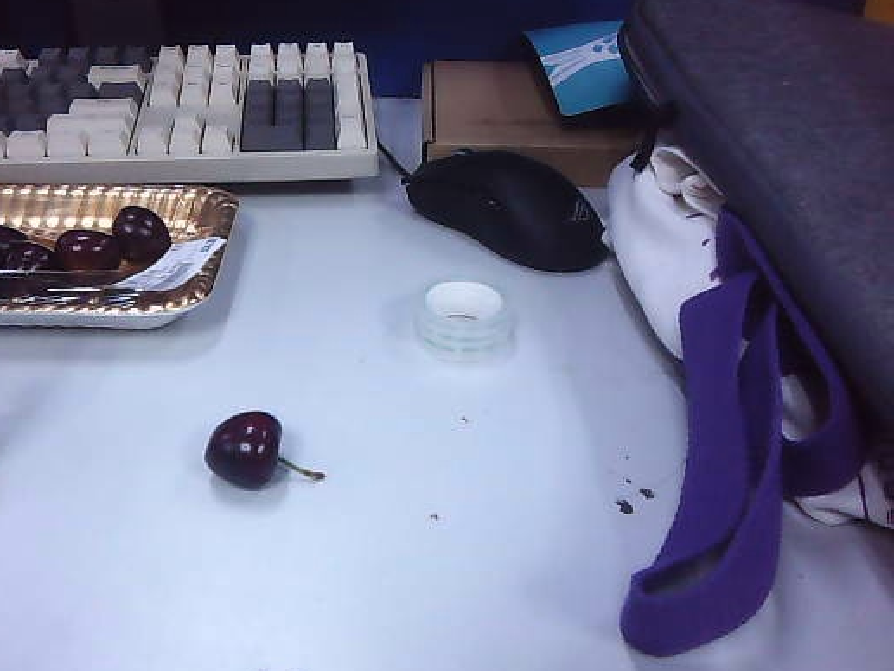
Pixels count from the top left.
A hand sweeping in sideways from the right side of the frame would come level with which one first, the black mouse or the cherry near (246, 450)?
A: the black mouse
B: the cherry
A
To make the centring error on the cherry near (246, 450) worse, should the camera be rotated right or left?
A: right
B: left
A
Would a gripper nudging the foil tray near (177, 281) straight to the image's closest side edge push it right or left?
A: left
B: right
A
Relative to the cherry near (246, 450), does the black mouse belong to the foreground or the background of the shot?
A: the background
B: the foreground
A
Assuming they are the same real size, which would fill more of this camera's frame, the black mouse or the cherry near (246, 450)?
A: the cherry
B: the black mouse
A
